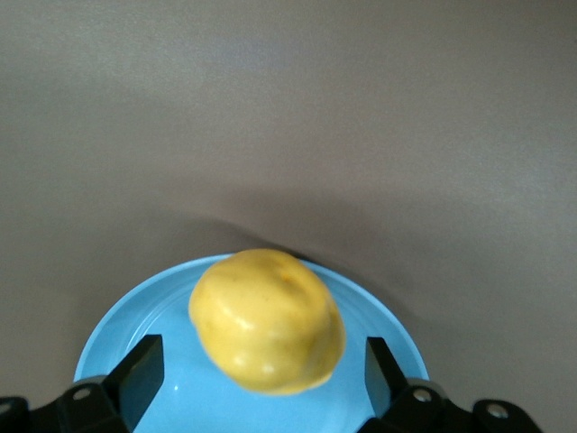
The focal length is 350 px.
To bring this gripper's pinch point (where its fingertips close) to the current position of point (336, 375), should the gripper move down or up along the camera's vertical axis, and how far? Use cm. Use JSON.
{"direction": "down", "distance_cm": 3.2}

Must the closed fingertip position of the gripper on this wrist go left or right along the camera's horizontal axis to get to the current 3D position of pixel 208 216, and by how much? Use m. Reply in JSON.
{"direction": "left", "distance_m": 0.034}

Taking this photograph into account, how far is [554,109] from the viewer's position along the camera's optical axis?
0.586 ft

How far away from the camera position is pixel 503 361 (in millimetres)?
205

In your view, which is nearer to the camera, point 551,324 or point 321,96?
point 321,96

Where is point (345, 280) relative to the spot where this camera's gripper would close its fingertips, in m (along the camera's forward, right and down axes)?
(0.010, 0.038, -0.028)

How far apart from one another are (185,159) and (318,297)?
0.342ft

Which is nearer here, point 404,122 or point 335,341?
point 335,341

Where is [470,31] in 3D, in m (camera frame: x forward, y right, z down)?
(0.172, 0.089, -0.093)

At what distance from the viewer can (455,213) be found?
189 millimetres

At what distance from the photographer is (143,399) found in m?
0.130

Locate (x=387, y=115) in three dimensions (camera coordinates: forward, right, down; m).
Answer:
(0.180, 0.050, -0.053)

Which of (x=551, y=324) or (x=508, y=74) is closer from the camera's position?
(x=508, y=74)

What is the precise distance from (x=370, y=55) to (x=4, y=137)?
0.198m

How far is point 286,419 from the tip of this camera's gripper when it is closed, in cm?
7.7

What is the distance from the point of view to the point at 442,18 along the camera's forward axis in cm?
17.1

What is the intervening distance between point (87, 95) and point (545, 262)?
265mm

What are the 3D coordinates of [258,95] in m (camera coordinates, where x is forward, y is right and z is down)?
(0.179, -0.017, -0.063)

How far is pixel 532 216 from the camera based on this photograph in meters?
0.189

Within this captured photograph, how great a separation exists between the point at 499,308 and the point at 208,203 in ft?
0.578

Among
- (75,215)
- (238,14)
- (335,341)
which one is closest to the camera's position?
(335,341)

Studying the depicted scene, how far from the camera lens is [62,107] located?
0.182 m

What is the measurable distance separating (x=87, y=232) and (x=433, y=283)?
0.645ft

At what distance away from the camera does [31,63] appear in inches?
7.01

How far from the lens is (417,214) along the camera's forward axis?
7.47 inches

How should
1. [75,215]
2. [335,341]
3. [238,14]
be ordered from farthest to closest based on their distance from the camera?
[75,215] > [238,14] > [335,341]

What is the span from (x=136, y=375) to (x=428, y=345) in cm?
15.9
